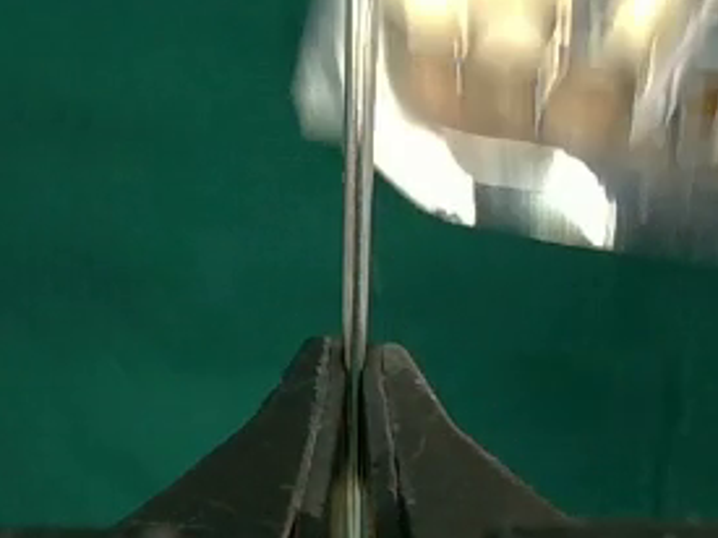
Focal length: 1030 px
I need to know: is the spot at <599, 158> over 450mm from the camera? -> no
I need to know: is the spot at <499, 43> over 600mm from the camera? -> no
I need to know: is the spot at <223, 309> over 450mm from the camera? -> no
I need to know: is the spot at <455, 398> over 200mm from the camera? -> yes
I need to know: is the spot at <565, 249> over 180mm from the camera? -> yes
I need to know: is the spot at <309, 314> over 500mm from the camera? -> no
